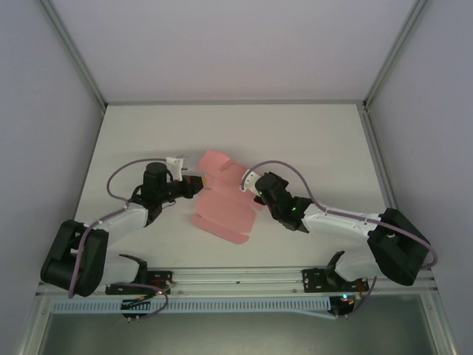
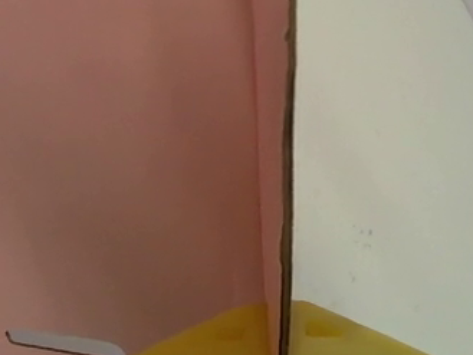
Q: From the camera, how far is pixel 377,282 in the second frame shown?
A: Approximately 0.308 m.
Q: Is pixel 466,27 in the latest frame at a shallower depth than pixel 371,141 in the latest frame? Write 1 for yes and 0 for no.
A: 0
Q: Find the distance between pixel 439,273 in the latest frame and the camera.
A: That's 0.349 m.
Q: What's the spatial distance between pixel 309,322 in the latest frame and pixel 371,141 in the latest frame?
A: Roughly 0.260 m in a straight line.
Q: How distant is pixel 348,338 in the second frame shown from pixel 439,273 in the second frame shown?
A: Looks like 0.293 m.
